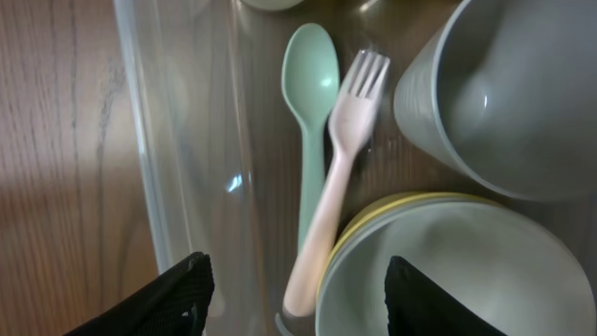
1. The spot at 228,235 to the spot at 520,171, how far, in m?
0.165 m
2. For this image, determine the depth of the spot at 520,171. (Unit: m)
0.126 m
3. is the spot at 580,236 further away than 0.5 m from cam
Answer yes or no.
no
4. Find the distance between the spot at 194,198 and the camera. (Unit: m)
0.203 m
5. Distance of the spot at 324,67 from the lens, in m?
0.181 m
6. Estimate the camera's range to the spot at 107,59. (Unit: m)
0.190 m
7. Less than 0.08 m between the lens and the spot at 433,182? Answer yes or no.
no
